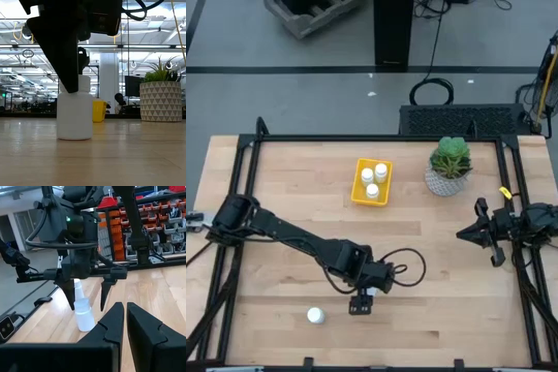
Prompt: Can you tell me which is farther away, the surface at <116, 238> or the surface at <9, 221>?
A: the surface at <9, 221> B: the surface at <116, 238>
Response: A: the surface at <9, 221>

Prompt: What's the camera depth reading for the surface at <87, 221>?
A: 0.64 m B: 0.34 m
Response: B: 0.34 m

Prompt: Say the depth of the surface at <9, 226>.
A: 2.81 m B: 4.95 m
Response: B: 4.95 m

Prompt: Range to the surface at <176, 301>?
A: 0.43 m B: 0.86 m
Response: A: 0.43 m

